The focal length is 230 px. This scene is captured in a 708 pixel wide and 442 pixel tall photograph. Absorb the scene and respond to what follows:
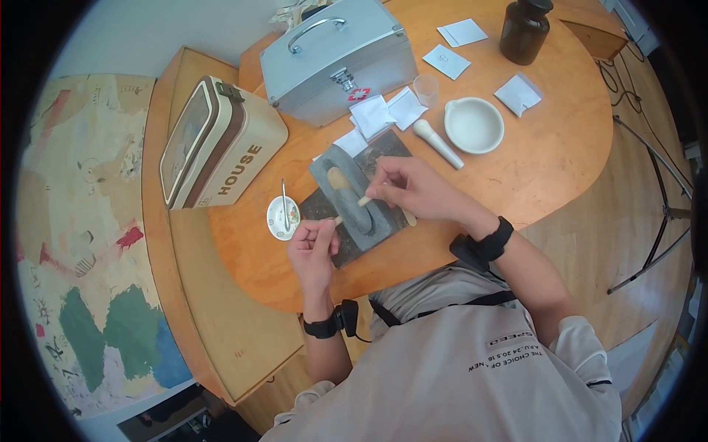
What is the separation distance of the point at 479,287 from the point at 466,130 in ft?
0.933

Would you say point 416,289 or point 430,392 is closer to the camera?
point 430,392

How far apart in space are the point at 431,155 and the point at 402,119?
0.084 meters

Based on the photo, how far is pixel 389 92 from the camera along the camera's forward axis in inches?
15.04

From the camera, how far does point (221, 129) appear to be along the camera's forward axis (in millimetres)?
305

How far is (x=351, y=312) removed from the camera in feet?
1.231

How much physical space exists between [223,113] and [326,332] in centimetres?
40.9

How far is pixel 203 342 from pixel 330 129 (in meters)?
0.769

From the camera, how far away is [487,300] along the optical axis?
371 millimetres

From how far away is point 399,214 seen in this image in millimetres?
364

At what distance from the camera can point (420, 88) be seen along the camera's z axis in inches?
14.04

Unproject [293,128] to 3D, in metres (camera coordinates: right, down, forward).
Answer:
(-0.158, -0.221, 0.469)

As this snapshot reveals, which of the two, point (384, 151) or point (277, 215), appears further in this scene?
point (277, 215)

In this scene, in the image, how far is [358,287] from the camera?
45.8 centimetres

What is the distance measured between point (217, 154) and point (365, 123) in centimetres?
28.7

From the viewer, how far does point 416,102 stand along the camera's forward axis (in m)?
0.361

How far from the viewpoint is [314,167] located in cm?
35.7

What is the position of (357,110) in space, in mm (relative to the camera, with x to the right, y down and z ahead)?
(-9, -218, 394)

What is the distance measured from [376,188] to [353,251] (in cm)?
15.0

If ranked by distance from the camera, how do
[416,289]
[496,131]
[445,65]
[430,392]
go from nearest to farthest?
[430,392]
[496,131]
[445,65]
[416,289]

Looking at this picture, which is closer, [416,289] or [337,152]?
[337,152]

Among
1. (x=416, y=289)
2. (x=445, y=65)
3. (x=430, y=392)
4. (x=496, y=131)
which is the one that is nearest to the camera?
(x=430, y=392)

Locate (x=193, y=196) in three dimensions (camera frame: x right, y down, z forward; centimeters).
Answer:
(-37.1, -6.2, 39.3)
